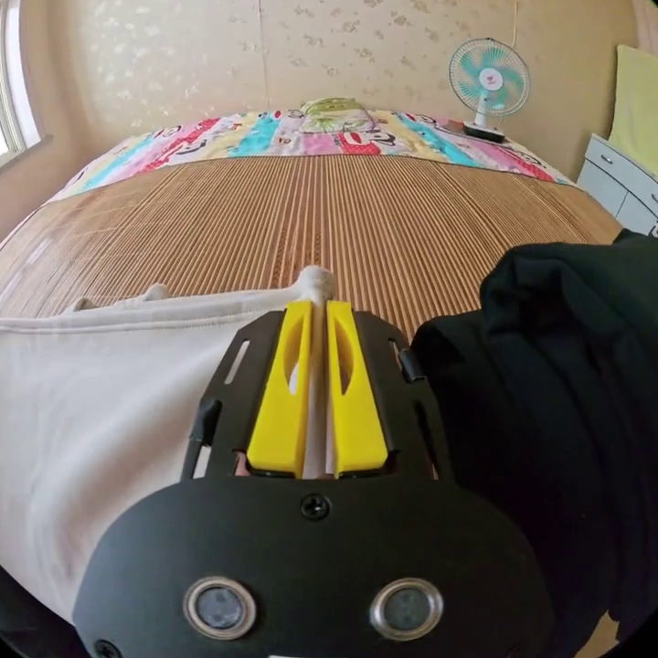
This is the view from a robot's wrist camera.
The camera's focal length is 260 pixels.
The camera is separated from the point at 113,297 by 12.9in.
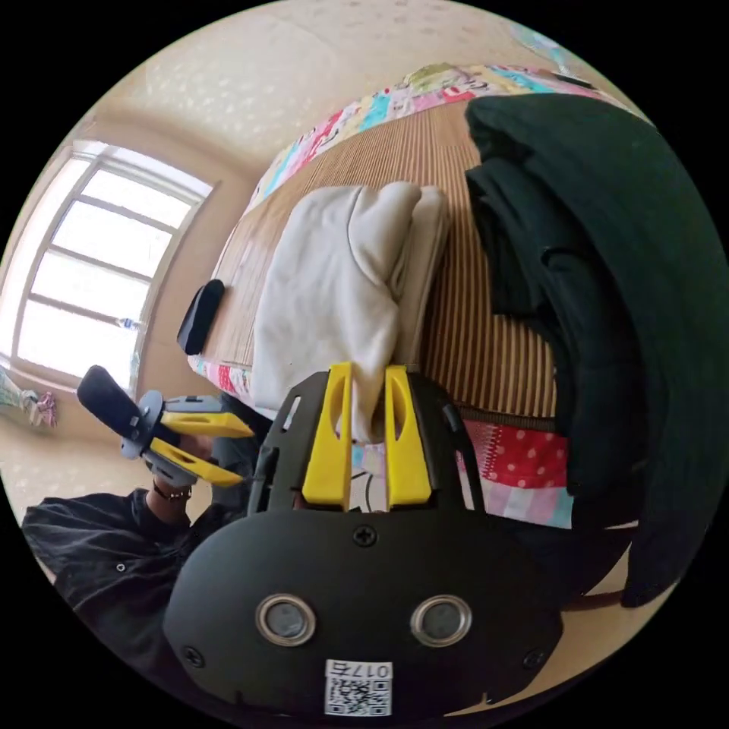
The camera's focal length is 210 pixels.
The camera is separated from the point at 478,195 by 7.6in.
